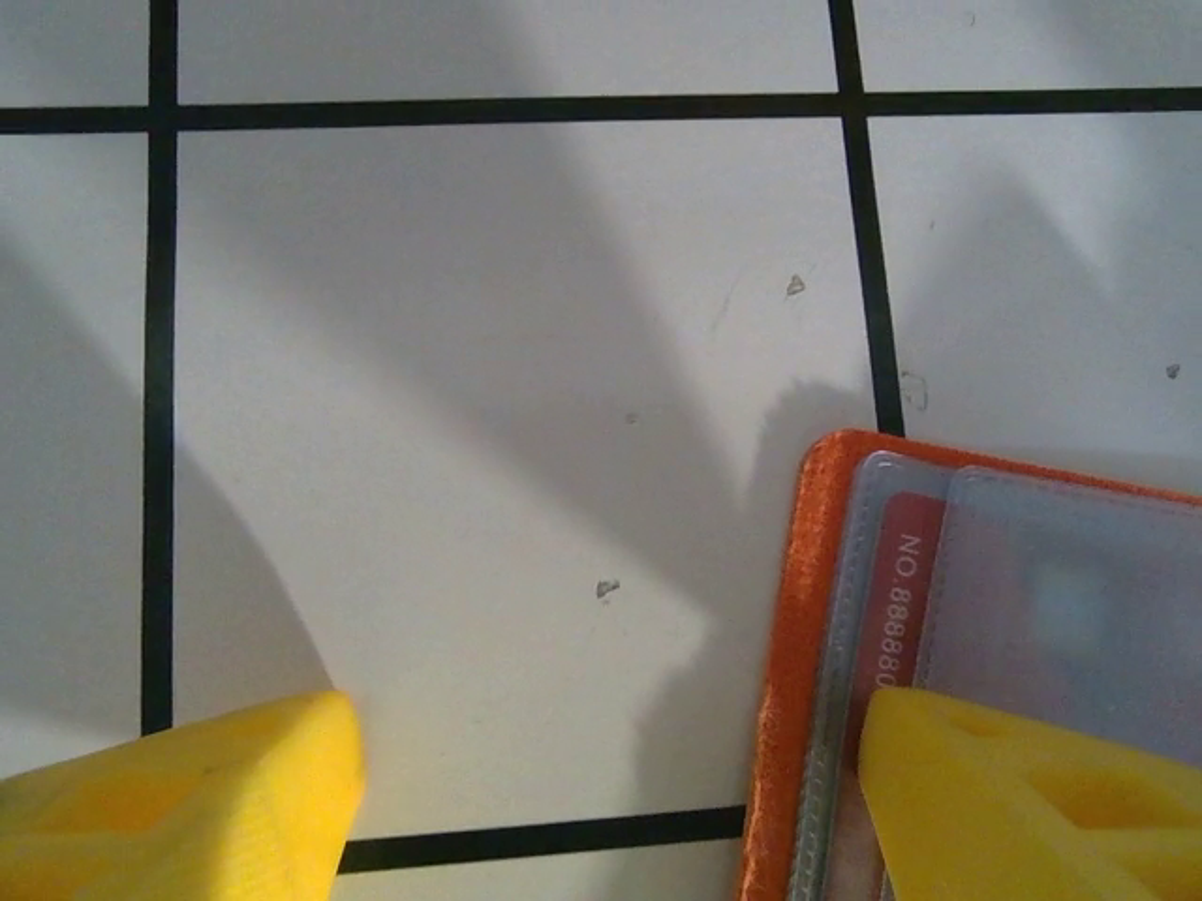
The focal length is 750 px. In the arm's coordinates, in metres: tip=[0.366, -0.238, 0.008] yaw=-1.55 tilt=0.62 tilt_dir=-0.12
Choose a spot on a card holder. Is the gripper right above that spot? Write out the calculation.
Card holder: pixel (785, 676)
Where the gripper would land: (606, 720)
Offset right in the picture ≈ 0.023 m
Offset up in the picture ≈ 0.005 m
Picture right, in the arm's axes = (cos(yaw), sin(yaw)) = (cos(-1.55), sin(-1.55)) = (0.021, -1.000)
Picture up, in the arm's axes = (-sin(yaw), cos(yaw)) = (1.000, 0.021)
Move = offset right · picture right + offset up · picture up = 0.023 · (0.021, -1.000) + 0.005 · (1.000, 0.021) = (0.005, -0.023) m
Goal = tip + move = (0.366, -0.238) + (0.005, -0.023) = (0.371, -0.261) m
Length of the move = √(0.005² + (-0.023)²) = 0.024 m
Lined up (within 0.02 m)? 0.024 ≥ 0.02, so no
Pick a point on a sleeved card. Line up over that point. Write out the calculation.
Sleeved card: pixel (898, 582)
Where the gripper would land: (606, 720)
Offset right in the picture ≈ 0.038 m
Offset up in the picture ≈ 0.017 m
Picture right, in the arm's axes = (cos(yaw), sin(yaw)) = (cos(-1.55), sin(-1.55)) = (0.021, -1.000)
Picture up, in the arm's axes = (-sin(yaw), cos(yaw)) = (1.000, 0.021)
Move = offset right · picture right + offset up · picture up = 0.038 · (0.021, -1.000) + 0.017 · (1.000, 0.021) = (0.018, -0.038) m
Goal = tip + move = (0.366, -0.238) + (0.018, -0.038) = (0.384, -0.276) m
Length of the move = √(0.018² + (-0.038)²) = 0.042 m
Lined up already (within 0.02 m)? 0.042 ≥ 0.02, so no
